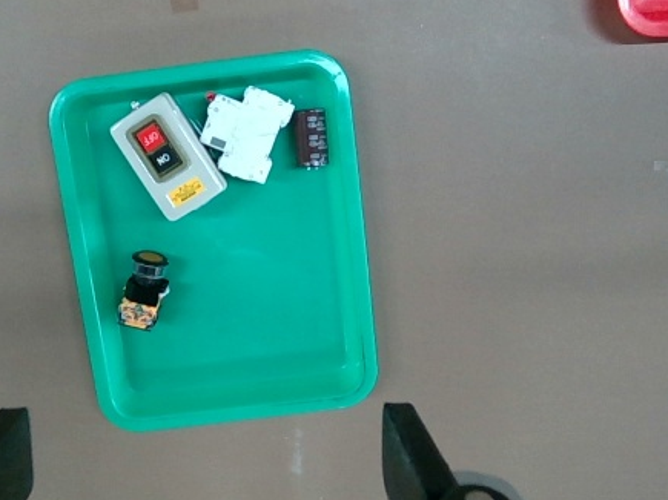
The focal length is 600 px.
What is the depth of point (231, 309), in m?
0.573
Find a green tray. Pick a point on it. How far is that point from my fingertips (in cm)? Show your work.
Where the fingertips would meet: at (210, 416), depth ~ 16.4 cm
Green tray: at (264, 332), depth ~ 57.6 cm
Ahead = object depth - fingertip depth = 57.6 - 16.4 = 41.2 cm
Right of the fingertips ~ 2.7 cm
Down from the fingertips ~ 7.3 cm
Distance = sqrt(ahead**2 + right**2 + down**2) = sqrt(41.2**2 + 2.7**2 + 7.3**2) = 41.9 cm
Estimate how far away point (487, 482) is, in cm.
60.6
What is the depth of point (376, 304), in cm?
57.5
